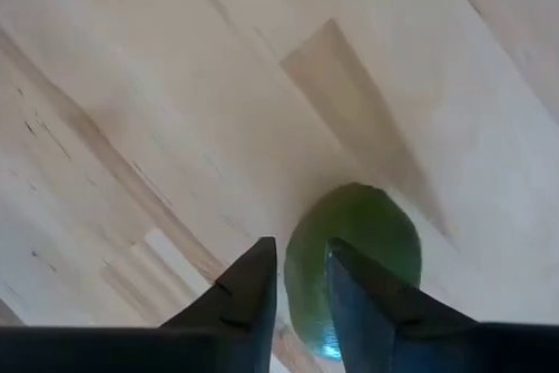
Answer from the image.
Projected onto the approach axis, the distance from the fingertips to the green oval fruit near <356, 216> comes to 2.9 cm.
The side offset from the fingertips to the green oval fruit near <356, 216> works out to 2.2 cm to the right.
